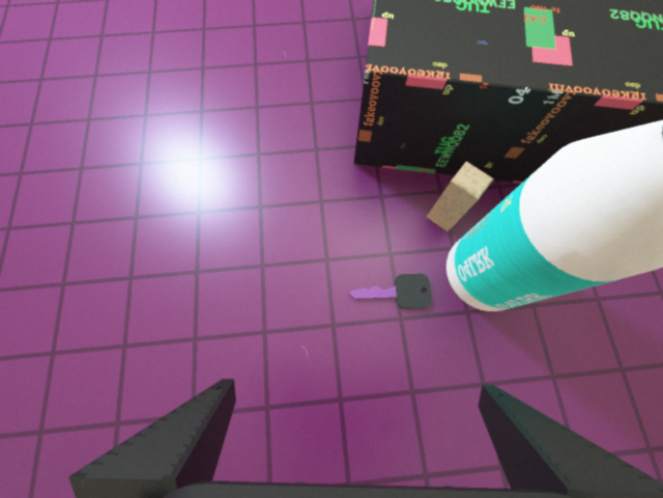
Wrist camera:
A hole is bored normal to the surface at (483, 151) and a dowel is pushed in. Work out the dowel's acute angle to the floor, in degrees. 0
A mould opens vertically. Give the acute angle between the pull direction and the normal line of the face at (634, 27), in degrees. 0
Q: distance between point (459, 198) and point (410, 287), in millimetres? 65
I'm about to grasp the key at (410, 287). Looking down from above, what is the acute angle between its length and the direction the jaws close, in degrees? 3
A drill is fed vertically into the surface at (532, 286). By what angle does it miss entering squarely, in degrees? 90
